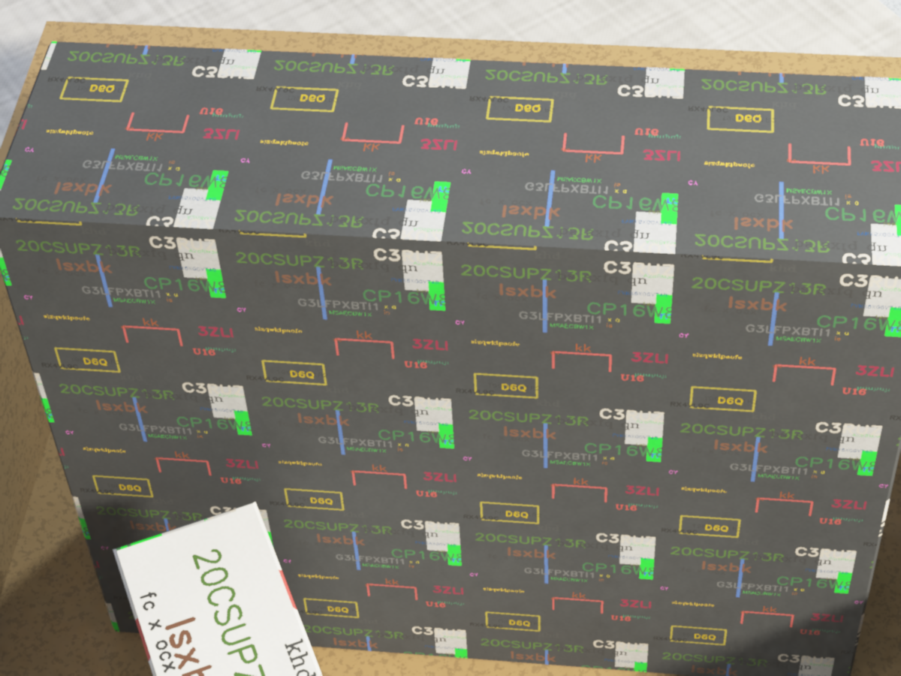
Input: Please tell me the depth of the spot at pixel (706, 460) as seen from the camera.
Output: 461 millimeters
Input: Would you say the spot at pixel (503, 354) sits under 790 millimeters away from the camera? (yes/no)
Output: Yes
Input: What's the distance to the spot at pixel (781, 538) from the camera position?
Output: 481 millimeters
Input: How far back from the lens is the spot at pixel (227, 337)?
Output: 447 millimeters
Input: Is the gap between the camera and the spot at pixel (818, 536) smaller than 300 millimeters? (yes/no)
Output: No
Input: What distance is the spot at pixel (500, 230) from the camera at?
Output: 416 millimeters
